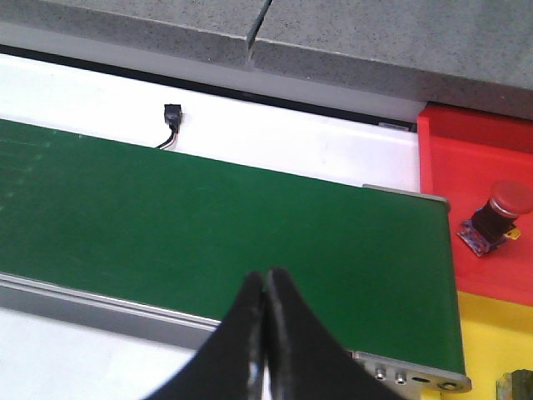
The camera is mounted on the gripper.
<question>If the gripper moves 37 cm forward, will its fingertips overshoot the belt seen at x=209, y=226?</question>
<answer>yes</answer>
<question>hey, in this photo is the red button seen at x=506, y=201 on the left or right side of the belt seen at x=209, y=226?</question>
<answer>right</answer>
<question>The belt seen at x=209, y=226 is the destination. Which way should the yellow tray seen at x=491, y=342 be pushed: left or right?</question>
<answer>left</answer>
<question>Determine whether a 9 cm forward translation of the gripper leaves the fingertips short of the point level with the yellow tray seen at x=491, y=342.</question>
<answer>yes</answer>
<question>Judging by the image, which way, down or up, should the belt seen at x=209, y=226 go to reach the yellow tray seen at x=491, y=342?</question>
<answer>down</answer>
